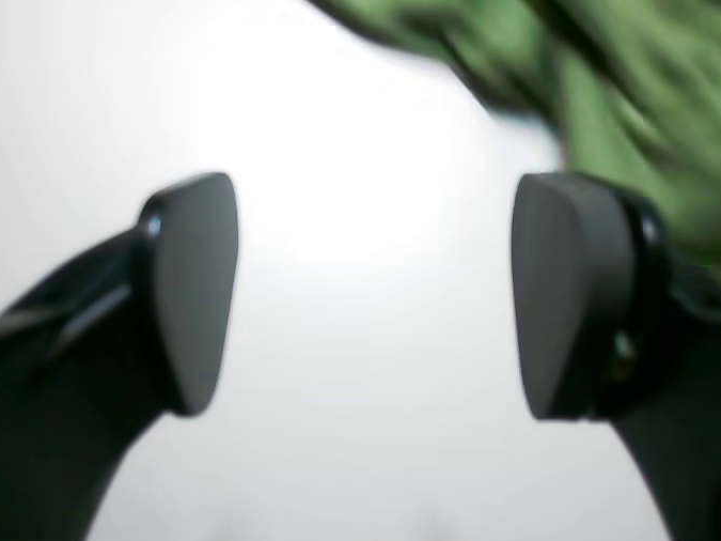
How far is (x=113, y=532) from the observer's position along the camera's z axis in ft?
0.688

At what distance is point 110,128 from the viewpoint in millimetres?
254

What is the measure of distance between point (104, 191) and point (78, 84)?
5.5cm

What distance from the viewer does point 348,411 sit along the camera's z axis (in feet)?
0.720

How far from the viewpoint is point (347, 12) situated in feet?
0.881

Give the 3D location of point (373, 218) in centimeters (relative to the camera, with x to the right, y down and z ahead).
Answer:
(0.6, -2.2, 24.0)

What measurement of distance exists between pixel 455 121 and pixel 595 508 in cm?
16.2

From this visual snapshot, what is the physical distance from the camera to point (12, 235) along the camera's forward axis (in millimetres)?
242

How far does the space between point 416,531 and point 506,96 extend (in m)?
0.181

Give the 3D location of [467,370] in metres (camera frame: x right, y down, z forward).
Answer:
(0.041, 0.038, 0.222)

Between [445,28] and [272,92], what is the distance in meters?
0.084

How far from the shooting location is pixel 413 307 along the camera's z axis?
0.230 metres

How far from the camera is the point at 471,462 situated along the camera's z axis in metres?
0.213

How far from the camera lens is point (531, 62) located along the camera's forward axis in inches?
9.91

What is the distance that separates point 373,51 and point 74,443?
0.230 metres

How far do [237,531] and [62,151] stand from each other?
172 millimetres

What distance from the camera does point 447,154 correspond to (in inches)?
9.74

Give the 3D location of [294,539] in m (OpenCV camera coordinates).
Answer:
(-0.023, 0.094, 0.208)
